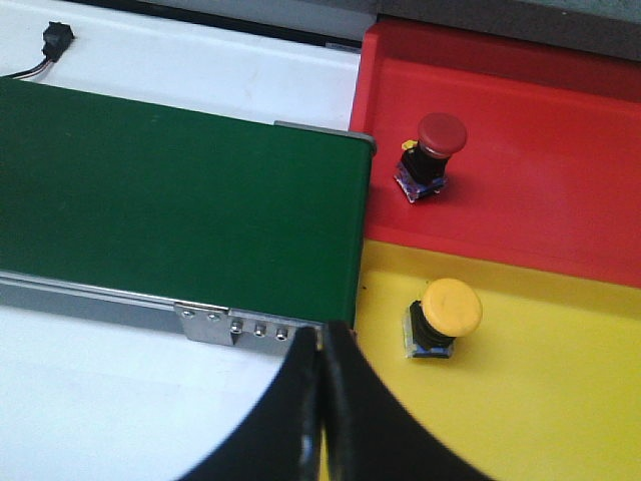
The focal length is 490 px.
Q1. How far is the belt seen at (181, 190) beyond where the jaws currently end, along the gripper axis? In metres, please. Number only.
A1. 0.229

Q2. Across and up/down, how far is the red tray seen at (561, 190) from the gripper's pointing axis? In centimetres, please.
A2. 21.6 right, 5.5 down

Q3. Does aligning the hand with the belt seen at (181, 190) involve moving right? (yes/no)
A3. no

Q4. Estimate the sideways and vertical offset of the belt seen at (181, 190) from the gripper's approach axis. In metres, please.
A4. 0.098 left, 0.024 down

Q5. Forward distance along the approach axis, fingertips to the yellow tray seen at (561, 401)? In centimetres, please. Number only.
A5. 19.5

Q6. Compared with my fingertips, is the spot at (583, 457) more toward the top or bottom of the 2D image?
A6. bottom

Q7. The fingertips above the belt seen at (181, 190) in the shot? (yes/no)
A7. no

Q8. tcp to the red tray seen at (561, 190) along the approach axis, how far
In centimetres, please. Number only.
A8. 33.8

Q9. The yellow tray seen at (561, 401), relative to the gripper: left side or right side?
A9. right

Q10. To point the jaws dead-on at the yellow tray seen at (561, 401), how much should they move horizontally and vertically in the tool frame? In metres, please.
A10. 0.171 right, 0.170 down

